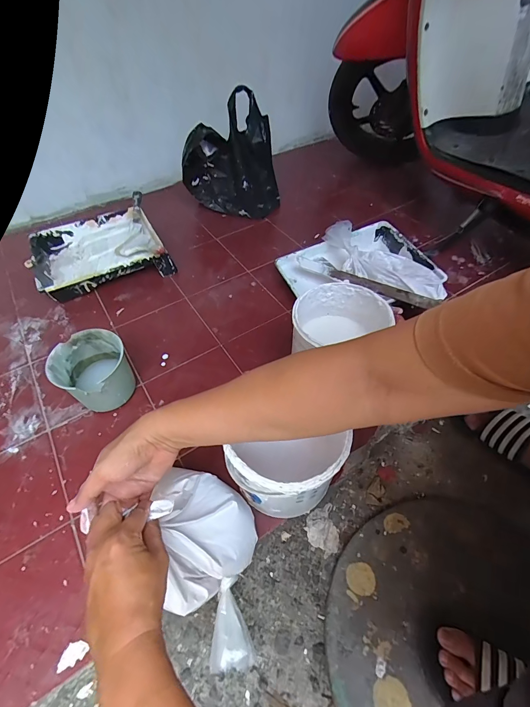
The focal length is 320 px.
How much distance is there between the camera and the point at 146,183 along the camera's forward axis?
1391 mm

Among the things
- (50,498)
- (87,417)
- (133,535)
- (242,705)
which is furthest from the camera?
(87,417)

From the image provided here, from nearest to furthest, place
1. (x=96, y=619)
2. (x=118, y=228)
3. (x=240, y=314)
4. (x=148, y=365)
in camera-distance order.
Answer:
(x=96, y=619)
(x=148, y=365)
(x=240, y=314)
(x=118, y=228)

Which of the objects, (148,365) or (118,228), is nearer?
(148,365)

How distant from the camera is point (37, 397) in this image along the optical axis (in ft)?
2.353

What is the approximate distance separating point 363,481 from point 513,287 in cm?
49.8

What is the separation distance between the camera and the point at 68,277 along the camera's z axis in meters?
0.989

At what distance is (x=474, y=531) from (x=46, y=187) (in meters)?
1.669

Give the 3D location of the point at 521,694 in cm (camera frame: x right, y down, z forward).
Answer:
(17.5, 23.2, 21.8)

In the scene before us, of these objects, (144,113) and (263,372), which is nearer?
(263,372)

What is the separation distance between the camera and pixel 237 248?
43.84 inches

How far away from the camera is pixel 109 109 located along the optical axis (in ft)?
3.969

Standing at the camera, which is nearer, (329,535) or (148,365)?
(329,535)

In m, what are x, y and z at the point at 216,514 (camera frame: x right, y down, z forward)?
(-0.070, 0.228, 0.455)

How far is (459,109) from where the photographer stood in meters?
0.972

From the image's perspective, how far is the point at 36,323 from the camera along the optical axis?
87.0 centimetres

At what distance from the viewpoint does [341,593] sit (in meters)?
0.497

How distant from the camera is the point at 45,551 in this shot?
0.530 metres

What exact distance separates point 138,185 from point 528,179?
1340mm

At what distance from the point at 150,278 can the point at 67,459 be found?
541 millimetres

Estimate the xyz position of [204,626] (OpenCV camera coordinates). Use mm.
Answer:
(-94, 426, 496)

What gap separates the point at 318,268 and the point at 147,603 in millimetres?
777

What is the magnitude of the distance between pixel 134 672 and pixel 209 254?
0.989 m
